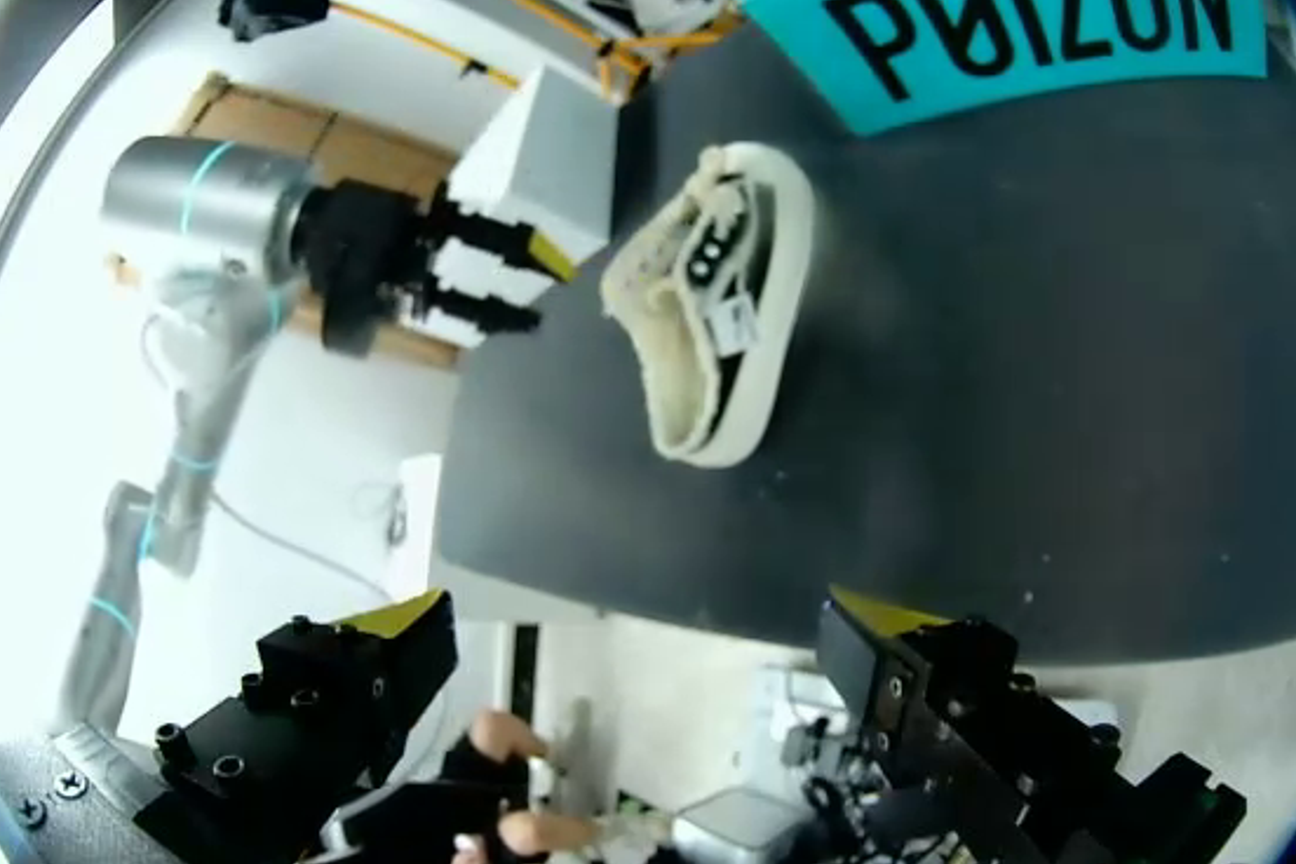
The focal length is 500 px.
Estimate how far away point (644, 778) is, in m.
1.25
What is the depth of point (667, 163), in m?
0.52
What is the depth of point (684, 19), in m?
1.80
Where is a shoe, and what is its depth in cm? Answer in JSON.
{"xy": [721, 301], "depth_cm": 30.8}
